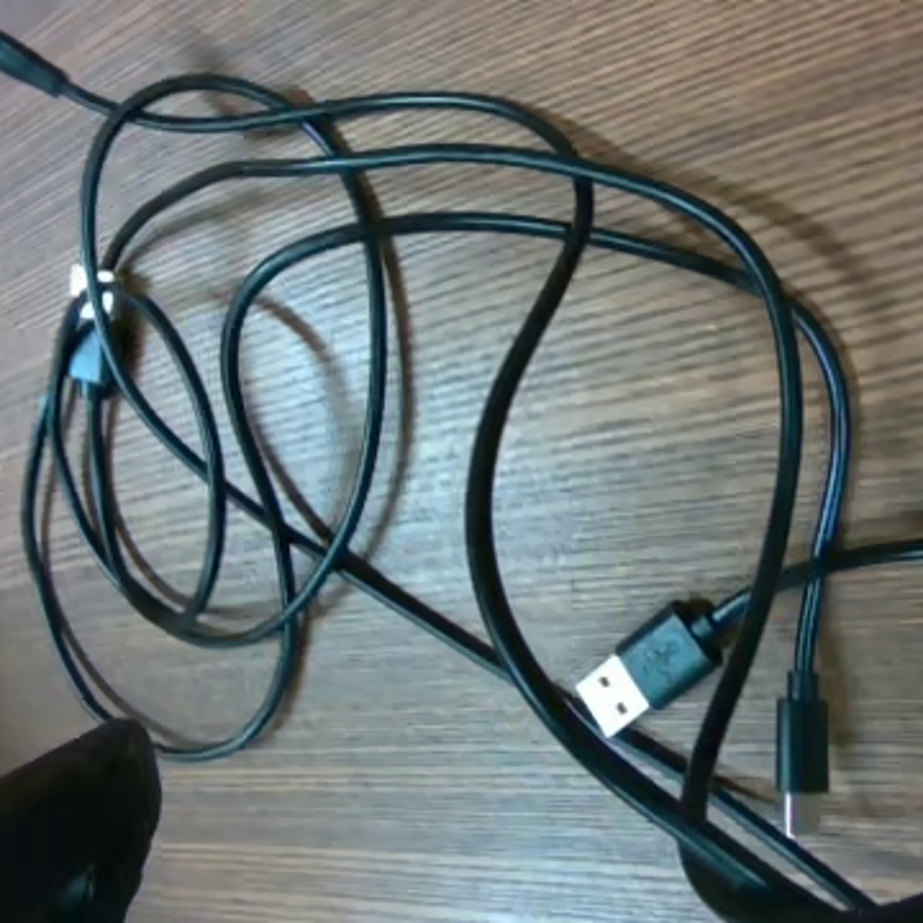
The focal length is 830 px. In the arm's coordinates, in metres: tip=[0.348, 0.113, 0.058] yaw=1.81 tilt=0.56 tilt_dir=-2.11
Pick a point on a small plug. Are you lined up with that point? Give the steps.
Small plug: pixel (803, 708)
Spot straight below the gripper: (706, 634)
Gap right in the picture ≈ 0.018 m
Gap up in the picture ≈ -0.011 m
Picture right, in the arm's axes = (cos(yaw), sin(yaw)) = (cos(1.81), sin(1.81)) = (-0.237, 0.972)
Picture up, in the arm's axes = (-sin(yaw), cos(yaw)) = (-0.972, -0.237)
Move = gap right × picture right + gap up × picture up = 0.018 × (-0.237, 0.972) + (-0.011) × (-0.972, -0.237) = (0.006, 0.020) m
Target = tip + move = (0.348, 0.113) + (0.006, 0.020) = (0.354, 0.133) m
Distance to move = √(0.006² + 0.020²) = 0.021 m
Lined up (within 0.02 m)? 0.021 ≥ 0.02, so no
